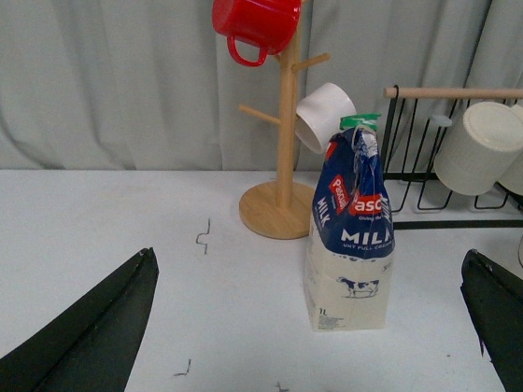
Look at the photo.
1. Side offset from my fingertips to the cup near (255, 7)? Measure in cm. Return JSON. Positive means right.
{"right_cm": -2.1}
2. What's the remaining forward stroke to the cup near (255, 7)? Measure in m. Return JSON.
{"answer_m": 0.312}
